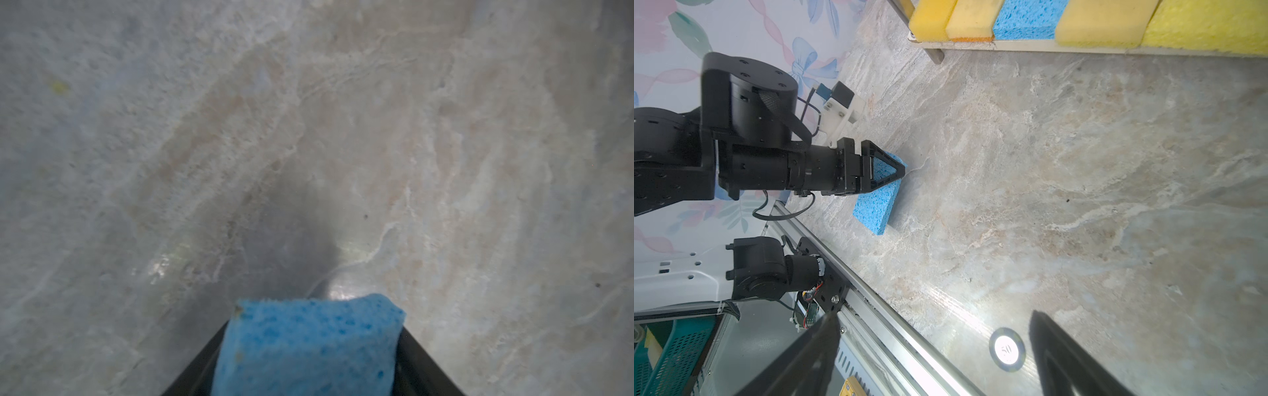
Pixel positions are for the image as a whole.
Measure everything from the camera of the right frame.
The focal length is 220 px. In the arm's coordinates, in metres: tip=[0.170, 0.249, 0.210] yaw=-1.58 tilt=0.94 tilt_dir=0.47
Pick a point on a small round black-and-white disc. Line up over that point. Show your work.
Small round black-and-white disc: pixel (1007, 349)
Going straight down, the gripper lands at: (1023, 295)
Gap right in the picture ≈ -0.025 m
Gap up in the picture ≈ -0.052 m
Picture right, in the arm's axes = (cos(yaw), sin(yaw)) = (cos(-1.58), sin(-1.58)) = (-0.009, -1.000)
Picture up, in the arm's axes = (-sin(yaw), cos(yaw)) = (1.000, -0.009)
Move = gap right · picture right + gap up · picture up = -0.025 · (-0.009, -1.000) + (-0.052) · (1.000, -0.009) = (-0.052, 0.025) m
New position = tip + move = (0.170, 0.249) + (-0.052, 0.025) = (0.118, 0.274) m
Distance to move = √((-0.052)² + 0.025²) = 0.058 m
Already lined up (within 0.02 m)? 0.058 ≥ 0.02, so no
